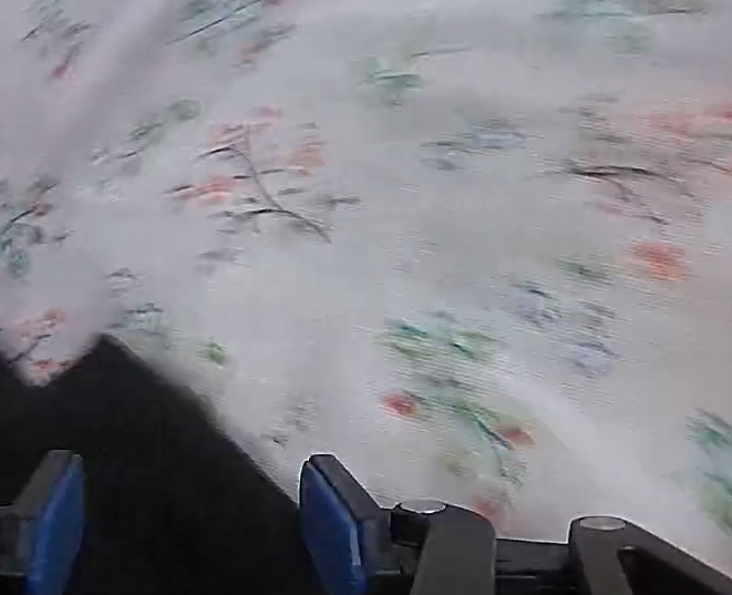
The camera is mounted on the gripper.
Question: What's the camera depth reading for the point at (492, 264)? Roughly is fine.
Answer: About 7 in

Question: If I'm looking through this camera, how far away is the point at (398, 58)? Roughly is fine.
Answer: About 8 in

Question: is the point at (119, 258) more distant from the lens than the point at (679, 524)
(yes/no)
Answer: Yes

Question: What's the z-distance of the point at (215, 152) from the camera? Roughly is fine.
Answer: About 9 in

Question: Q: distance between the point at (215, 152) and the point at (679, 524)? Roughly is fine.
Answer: About 6 in

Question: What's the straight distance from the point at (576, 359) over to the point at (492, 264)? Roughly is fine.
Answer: About 1 in

